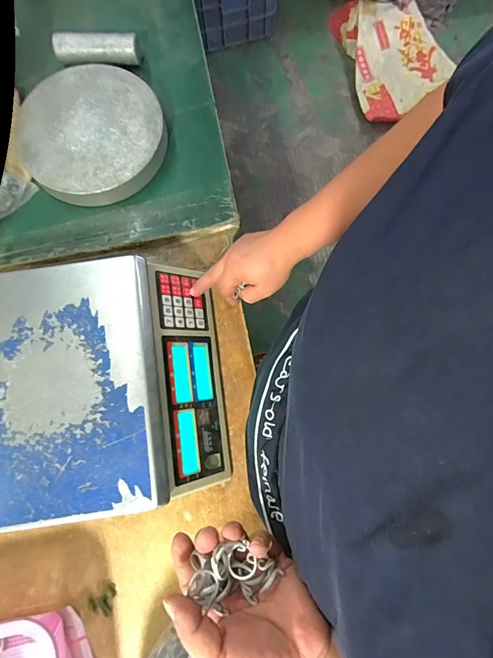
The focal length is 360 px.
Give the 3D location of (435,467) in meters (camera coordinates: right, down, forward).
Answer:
(0.062, 0.045, 0.117)

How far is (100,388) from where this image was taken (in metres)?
0.389

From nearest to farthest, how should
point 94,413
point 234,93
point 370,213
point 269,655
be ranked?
point 370,213 → point 269,655 → point 94,413 → point 234,93

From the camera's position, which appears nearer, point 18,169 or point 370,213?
point 370,213

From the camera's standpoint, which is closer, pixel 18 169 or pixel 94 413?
pixel 94 413

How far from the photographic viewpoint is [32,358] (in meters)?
0.395

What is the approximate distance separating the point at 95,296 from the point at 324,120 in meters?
1.315

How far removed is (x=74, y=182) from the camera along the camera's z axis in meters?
0.487

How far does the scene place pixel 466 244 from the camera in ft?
0.381

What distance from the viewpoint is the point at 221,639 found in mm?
230

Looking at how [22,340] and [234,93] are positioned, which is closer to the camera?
[22,340]

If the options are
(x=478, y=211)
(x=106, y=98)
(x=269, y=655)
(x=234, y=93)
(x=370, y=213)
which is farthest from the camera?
(x=234, y=93)

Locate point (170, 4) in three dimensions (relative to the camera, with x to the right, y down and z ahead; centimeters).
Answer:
(-12.4, -53.0, 58.3)

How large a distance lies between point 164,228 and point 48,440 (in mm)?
309

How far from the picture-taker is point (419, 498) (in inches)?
4.65

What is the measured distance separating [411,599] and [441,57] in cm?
181.5

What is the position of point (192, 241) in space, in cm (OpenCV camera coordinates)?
(-7.8, -12.7, 51.9)

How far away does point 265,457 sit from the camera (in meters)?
0.284

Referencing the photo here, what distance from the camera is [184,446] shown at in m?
0.420

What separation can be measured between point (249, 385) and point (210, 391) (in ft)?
0.186

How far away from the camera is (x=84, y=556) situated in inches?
17.60

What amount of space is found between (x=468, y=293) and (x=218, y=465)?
0.394m

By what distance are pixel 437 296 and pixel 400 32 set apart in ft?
5.831
